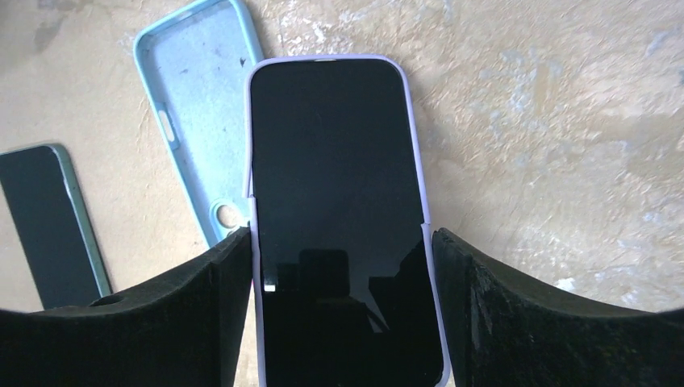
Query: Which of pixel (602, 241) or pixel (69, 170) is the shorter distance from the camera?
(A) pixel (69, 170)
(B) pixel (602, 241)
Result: (B) pixel (602, 241)
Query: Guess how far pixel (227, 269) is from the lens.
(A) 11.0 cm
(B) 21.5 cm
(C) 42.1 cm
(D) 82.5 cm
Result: (A) 11.0 cm
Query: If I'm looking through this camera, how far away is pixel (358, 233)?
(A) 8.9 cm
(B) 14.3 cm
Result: (B) 14.3 cm
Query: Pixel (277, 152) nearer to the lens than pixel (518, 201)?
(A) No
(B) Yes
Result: (B) Yes
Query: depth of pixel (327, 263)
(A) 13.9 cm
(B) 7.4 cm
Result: (A) 13.9 cm
